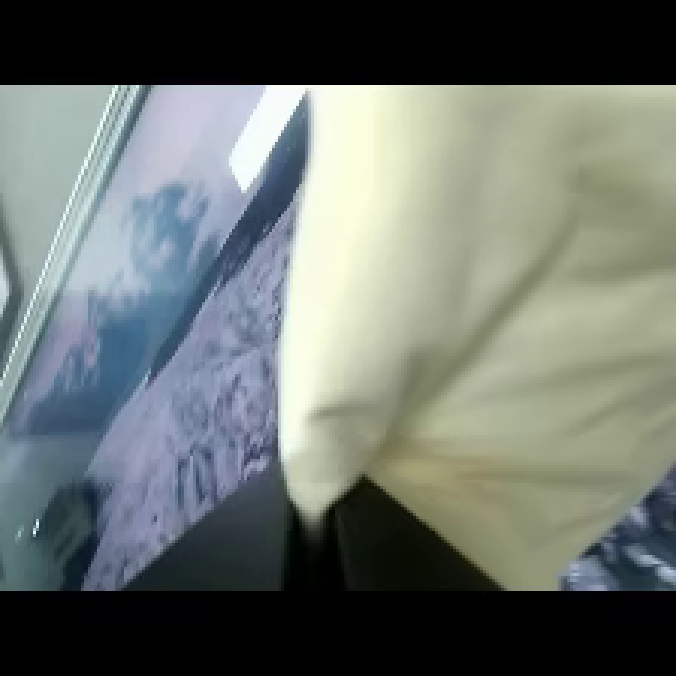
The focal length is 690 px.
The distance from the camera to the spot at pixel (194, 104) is 782 mm.
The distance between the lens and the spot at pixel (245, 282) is 716 mm.
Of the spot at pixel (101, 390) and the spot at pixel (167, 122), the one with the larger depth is the spot at pixel (101, 390).
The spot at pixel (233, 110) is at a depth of 729 mm.
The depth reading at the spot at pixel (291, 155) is 667 mm.
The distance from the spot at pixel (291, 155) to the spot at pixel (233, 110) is 110 mm.
